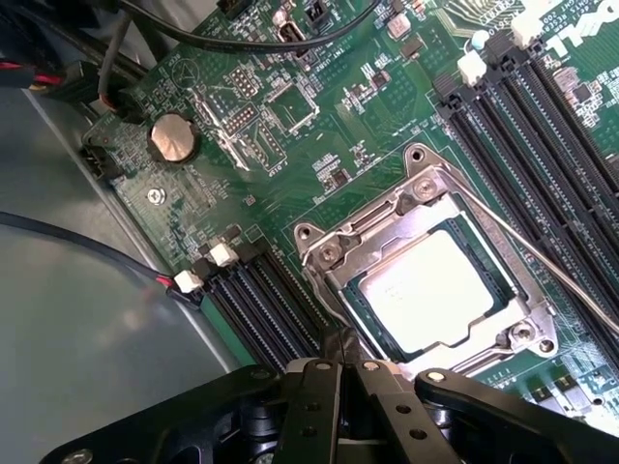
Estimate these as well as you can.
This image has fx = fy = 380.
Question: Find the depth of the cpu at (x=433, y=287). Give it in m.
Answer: 0.151 meters from the camera.

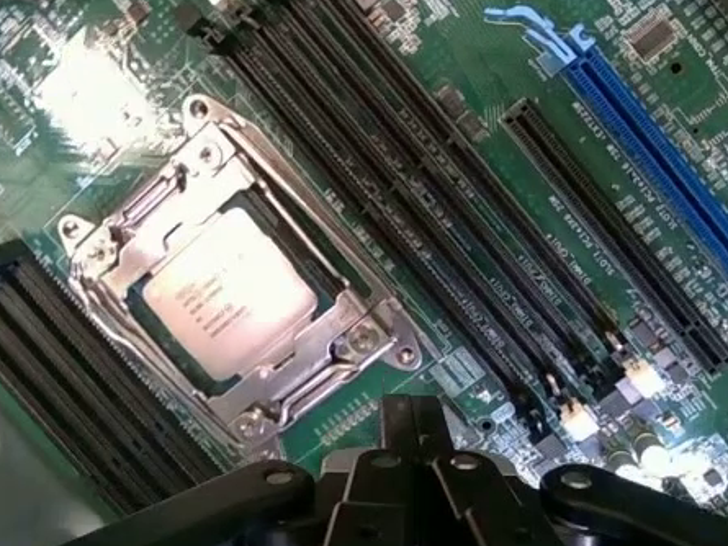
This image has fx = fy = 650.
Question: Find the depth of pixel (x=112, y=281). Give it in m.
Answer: 0.194 meters from the camera.

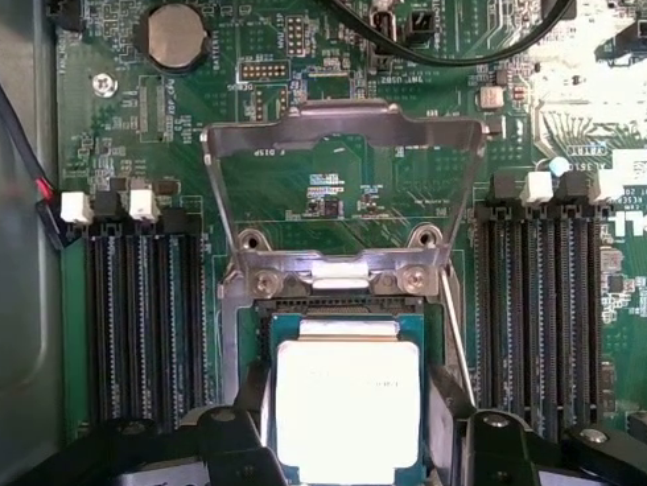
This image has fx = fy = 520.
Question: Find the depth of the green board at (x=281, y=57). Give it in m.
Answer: 0.166 meters from the camera.

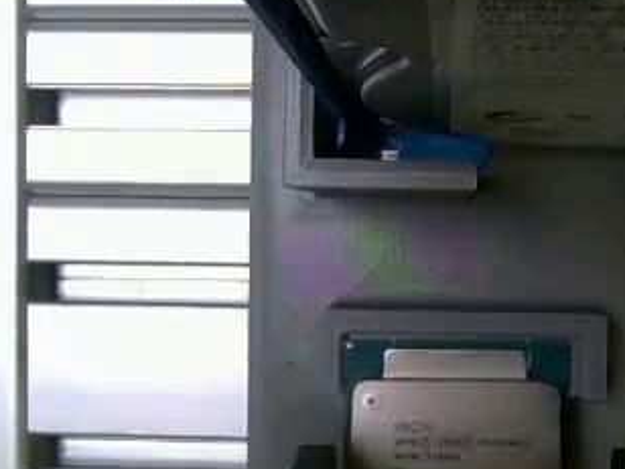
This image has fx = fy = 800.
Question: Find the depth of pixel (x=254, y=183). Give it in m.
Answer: 0.176 meters from the camera.

